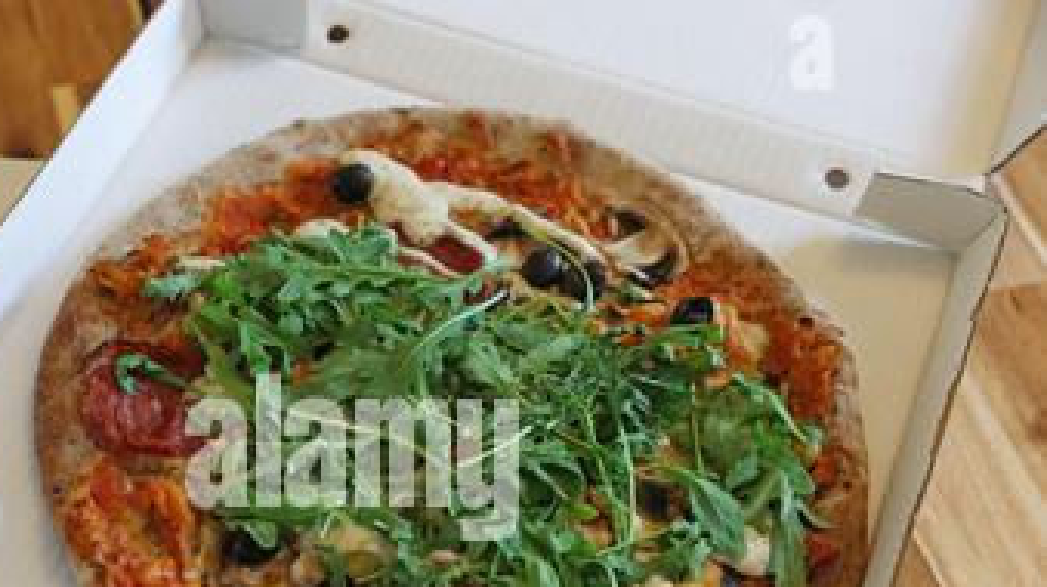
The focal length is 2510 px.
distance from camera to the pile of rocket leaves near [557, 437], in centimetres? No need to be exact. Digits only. 89
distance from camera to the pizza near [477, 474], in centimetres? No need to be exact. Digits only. 88
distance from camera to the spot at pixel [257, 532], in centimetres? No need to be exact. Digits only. 87
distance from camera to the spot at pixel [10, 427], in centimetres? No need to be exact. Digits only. 93
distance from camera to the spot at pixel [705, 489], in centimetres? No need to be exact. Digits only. 87
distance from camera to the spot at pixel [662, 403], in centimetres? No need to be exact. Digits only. 90
